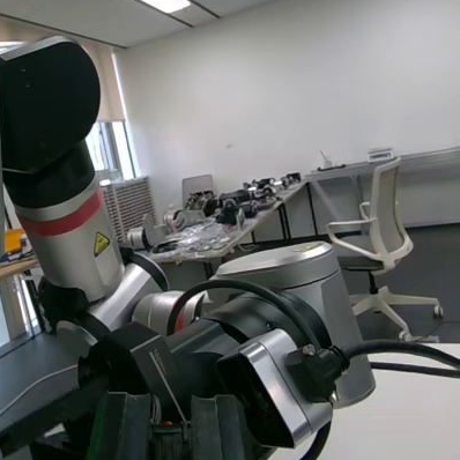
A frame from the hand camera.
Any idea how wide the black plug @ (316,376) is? 22 mm
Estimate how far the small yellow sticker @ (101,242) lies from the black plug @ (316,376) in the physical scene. 292 mm
